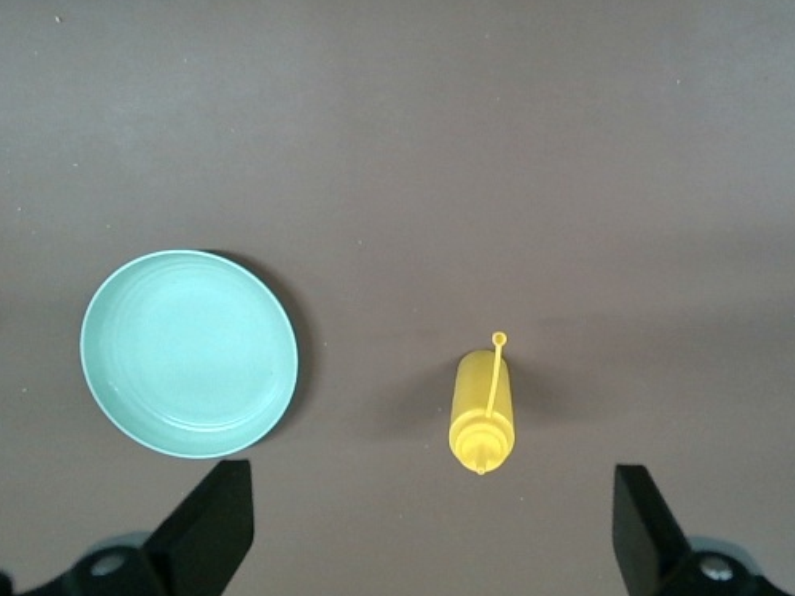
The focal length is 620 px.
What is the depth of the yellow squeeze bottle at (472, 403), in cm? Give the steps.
Physical size: about 4.9 cm
Edges: (450, 405), (512, 401)
Size in pixels = sqrt((512 - 450)^2 + (405 - 401)^2) = 62 px
Depth = focal length * physical size / size in pixels = 620 * 4.9 / 62 = 49.0 cm
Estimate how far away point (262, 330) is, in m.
0.571
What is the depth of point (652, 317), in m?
0.572
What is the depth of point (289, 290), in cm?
57.1
